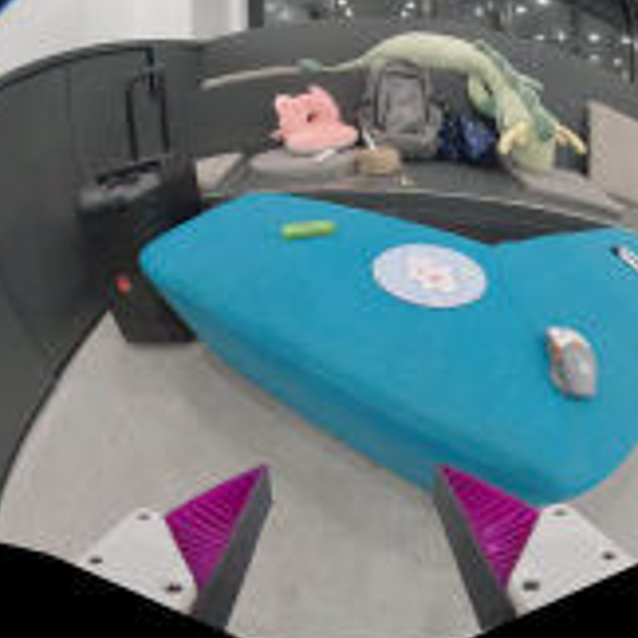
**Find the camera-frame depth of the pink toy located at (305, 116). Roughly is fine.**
about 126 centimetres

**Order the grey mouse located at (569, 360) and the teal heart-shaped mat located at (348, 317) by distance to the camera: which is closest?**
the grey mouse

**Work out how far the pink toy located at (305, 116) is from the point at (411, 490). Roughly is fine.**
about 138 centimetres

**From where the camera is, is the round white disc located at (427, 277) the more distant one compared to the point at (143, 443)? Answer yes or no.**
no

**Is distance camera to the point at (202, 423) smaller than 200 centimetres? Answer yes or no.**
yes

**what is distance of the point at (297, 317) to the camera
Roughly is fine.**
about 52 centimetres

